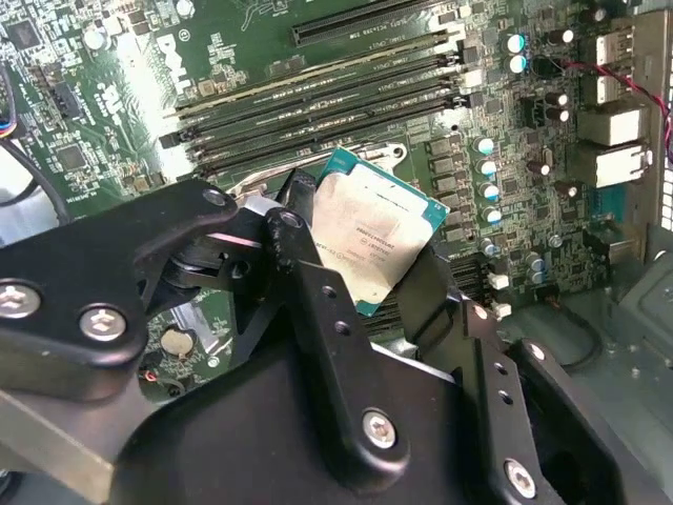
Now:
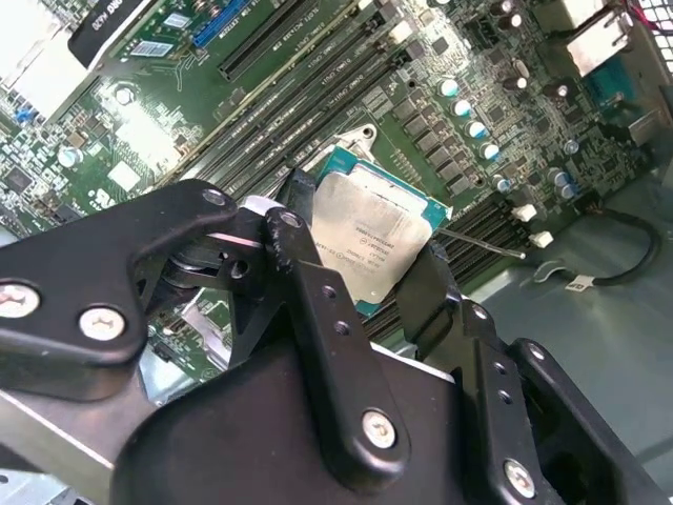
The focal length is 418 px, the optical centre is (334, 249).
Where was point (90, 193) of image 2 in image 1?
[100, 85]
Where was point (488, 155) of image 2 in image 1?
[490, 218]
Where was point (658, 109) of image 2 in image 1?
[636, 241]
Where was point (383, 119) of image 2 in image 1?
[416, 146]
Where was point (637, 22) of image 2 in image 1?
[657, 164]
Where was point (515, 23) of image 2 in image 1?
[563, 118]
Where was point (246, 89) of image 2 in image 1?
[307, 61]
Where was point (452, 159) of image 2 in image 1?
[458, 208]
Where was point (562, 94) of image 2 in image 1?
[570, 194]
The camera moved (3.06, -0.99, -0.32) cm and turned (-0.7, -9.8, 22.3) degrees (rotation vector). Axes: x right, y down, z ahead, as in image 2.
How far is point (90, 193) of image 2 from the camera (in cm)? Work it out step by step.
Match in image 1: (100, 85)
Lens distortion: small
Corrected for the turn = (100, 85) rotated by (0.7, 9.8, -22.3) degrees = (144, 173)
Parallax in x = 144 - 90 = 54 px
Pixels from centre = 144 - 334 = -190 px
Depth = (focal length * move right - pixels from centre * move ahead) / parallax = (418 * 3.06 - (-190) * (-0.32)) / 54 = (1279.08 - 60.8) / 54 = 1218.28 / 54 = 22.6 cm
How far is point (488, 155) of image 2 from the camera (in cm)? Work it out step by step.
Match in image 1: (490, 218)
Lens distortion: small
Corrected for the turn = (490, 218) rotated by (0.7, 9.8, -22.3) degrees = (549, 134)
Parallax in x = 549 - 488 = 61 px
Pixels from centre = 549 - 334 = 215 px
Depth = (focal length * move right - pixels from centre * move ahead) / parallax = (418 * 3.06 - 215 * (-0.32)) / 61 = (1279.08 - (-68.8)) / 61 = 1347.88 / 61 = 22.1 cm
